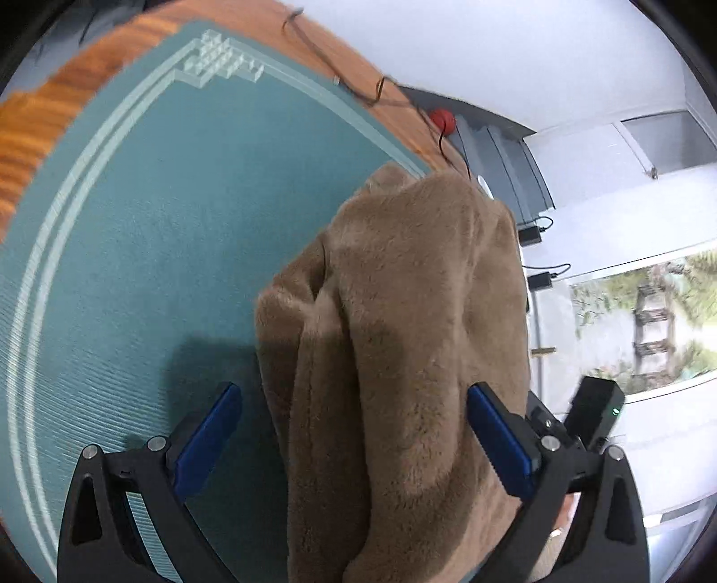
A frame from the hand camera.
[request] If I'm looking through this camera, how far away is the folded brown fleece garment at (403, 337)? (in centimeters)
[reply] 8.9 cm.
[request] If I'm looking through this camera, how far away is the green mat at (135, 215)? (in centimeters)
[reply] 9.9 cm.
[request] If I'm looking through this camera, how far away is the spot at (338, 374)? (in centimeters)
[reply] 9.4 cm.
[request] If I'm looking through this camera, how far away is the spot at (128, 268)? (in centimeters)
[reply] 9.6 cm.
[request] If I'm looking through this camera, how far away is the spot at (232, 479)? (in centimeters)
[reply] 11.1 cm.
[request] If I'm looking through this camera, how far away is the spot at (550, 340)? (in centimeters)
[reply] 119.7 cm.
